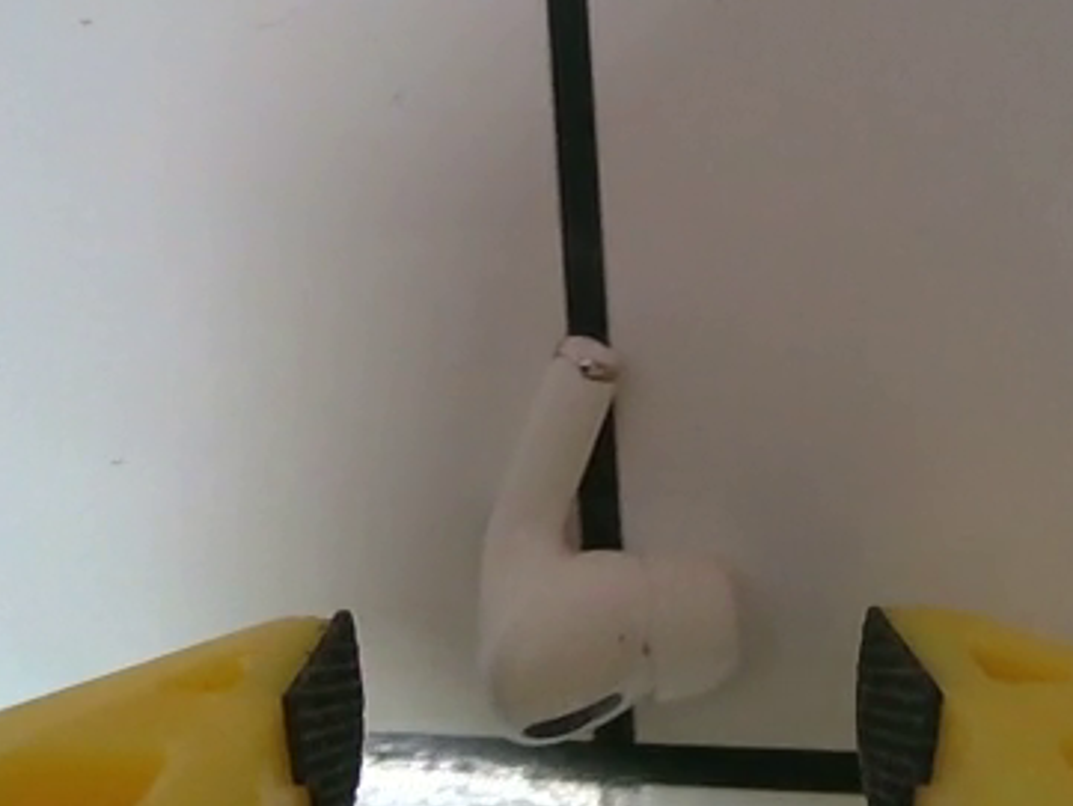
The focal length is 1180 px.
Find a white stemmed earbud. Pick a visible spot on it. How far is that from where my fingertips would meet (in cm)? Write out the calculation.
Where the fingertips would meet: pixel (607, 674), depth ≈ 9.3 cm
White stemmed earbud: pixel (590, 593), depth ≈ 10.5 cm
Forward = object depth - fingertip depth = 10.5 - 9.3 = 1.2 cm
Right of the fingertips ≈ -0.1 cm
Down from the fingertips ≈ -0.3 cm
Straight-line distance = √(forward² + right² + down²) = √(1.2² + (-0.1)² + (-0.3)²) = 1.2 cm
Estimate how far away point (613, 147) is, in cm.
10.6
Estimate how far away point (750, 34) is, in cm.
10.2
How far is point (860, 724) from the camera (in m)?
0.096
